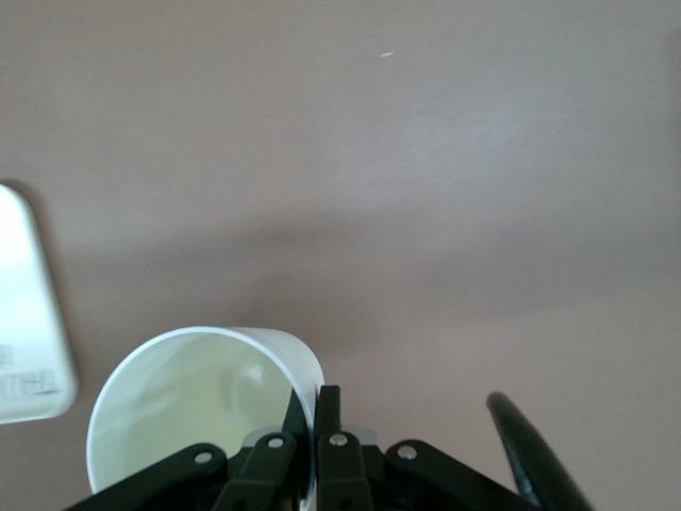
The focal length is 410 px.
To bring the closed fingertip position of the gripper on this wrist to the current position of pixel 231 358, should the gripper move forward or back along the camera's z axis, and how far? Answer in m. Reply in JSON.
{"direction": "forward", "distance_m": 0.041}

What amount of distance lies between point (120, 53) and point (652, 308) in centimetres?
49.1

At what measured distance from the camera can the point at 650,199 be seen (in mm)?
330

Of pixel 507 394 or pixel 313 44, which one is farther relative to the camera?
pixel 507 394

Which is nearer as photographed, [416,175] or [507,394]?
[416,175]

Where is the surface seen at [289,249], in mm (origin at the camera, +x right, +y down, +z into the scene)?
(-45, -6, 354)

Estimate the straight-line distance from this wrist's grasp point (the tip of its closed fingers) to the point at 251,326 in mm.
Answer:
214

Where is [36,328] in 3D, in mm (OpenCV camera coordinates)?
(-282, 66, 375)

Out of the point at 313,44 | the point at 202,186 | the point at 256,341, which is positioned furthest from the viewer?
the point at 202,186

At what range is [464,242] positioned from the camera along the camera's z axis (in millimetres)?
344

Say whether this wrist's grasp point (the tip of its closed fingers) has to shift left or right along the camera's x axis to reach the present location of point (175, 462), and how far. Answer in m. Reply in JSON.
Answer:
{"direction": "left", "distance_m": 0.033}

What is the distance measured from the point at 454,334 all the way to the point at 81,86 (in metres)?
0.380

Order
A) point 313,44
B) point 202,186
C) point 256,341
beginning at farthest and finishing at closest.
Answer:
point 202,186
point 313,44
point 256,341

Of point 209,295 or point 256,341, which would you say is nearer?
point 256,341

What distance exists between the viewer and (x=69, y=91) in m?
0.343

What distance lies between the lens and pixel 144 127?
344mm

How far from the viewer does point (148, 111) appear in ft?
1.122

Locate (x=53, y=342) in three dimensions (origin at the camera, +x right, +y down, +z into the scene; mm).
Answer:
(-267, 78, 376)

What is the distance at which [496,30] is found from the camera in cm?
31.7

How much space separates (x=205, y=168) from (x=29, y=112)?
0.159m

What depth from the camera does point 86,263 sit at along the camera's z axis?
0.366 meters

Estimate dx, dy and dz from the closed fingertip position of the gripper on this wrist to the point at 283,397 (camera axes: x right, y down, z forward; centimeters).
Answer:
(-2.0, 1.2, 4.7)

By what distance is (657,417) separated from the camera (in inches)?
14.07

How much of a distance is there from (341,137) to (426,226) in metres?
0.101

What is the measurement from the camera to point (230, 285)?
362mm

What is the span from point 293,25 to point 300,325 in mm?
248

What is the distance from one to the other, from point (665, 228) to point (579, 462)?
218 millimetres
